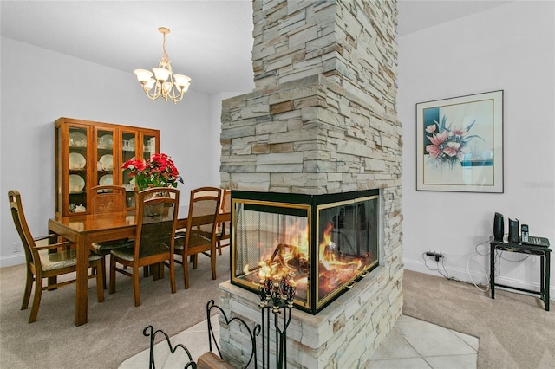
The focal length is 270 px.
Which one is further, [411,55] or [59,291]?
[411,55]

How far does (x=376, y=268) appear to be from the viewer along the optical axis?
183cm

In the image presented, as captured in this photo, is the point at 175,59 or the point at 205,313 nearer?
the point at 205,313

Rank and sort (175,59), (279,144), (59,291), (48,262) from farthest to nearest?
1. (175,59)
2. (59,291)
3. (48,262)
4. (279,144)

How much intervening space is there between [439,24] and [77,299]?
13.8 ft

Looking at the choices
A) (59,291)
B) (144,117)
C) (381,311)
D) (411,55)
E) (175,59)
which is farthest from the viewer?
(144,117)

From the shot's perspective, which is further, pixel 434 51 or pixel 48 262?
pixel 434 51

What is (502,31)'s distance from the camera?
2639 millimetres

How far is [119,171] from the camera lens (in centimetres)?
399

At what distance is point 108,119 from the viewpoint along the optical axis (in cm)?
419

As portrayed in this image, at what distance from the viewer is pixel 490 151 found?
2721 mm

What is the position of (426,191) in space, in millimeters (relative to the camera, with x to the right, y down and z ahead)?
(1708, 85, 3127)

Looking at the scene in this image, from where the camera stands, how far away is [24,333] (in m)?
1.90

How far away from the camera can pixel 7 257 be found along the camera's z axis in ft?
11.0

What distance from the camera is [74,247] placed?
111 inches

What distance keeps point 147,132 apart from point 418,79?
3.86 metres

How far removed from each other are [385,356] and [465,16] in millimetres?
3254

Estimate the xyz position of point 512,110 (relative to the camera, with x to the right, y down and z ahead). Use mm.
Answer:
(2256, -713, 2619)

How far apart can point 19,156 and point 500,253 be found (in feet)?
18.4

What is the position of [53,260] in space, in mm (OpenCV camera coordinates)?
(-1786, 605, 2170)

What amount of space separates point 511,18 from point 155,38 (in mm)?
3724

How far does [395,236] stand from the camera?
2.10 meters

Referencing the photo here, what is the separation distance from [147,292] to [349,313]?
2024mm
